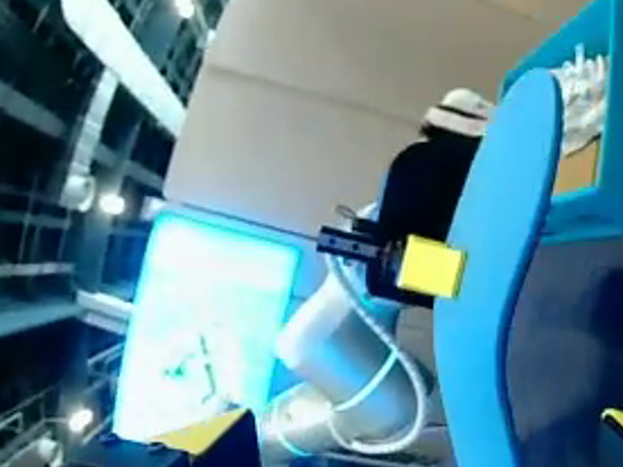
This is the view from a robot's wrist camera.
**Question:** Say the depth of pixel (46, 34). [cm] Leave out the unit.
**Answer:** 442

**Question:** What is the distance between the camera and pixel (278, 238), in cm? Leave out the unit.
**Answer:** 213

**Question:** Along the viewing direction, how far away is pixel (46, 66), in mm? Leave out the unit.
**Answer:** 4600

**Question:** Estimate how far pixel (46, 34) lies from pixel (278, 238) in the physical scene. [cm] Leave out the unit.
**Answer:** 433

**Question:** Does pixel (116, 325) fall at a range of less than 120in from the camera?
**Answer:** no

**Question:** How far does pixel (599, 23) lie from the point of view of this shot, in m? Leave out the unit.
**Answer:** 0.53

